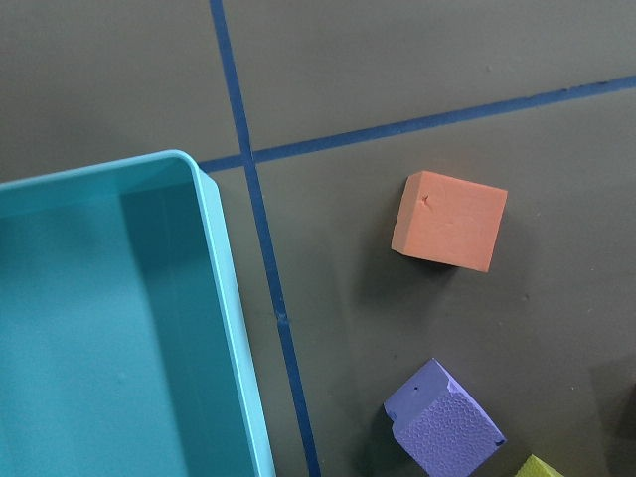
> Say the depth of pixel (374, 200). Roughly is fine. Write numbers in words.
three hundred eighty-five millimetres
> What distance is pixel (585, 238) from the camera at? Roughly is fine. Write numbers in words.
three hundred ninety-one millimetres
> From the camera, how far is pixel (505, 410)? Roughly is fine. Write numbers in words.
four hundred one millimetres
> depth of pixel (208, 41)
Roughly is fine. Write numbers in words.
three hundred seventy-two millimetres
